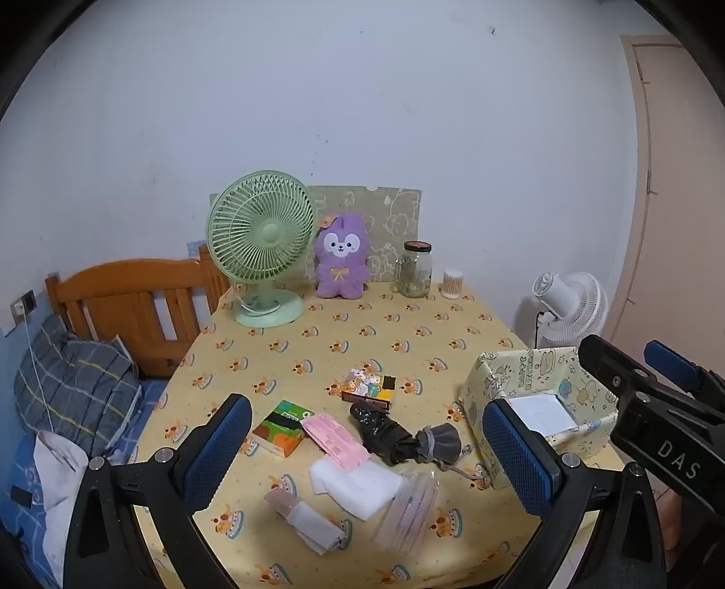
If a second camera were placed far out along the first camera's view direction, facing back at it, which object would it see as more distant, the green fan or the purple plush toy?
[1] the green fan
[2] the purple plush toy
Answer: [1] the green fan
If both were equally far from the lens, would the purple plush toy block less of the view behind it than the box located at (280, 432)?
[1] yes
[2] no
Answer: [2] no
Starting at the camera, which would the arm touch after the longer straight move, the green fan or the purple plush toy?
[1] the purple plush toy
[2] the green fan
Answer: [1] the purple plush toy
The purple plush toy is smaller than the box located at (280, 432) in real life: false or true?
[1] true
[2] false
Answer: [2] false
